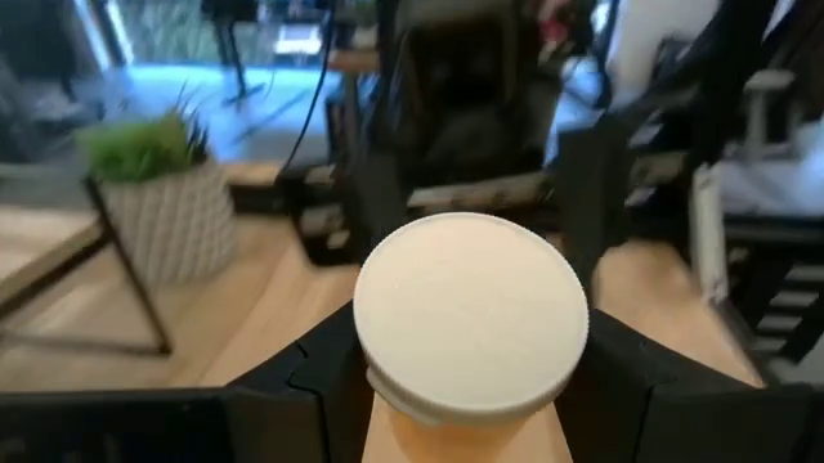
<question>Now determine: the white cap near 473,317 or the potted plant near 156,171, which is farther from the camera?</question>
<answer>the potted plant</answer>
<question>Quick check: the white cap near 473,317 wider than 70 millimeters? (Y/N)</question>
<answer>N</answer>
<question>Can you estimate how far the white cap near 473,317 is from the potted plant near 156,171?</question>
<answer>approximately 44.3 centimeters</answer>
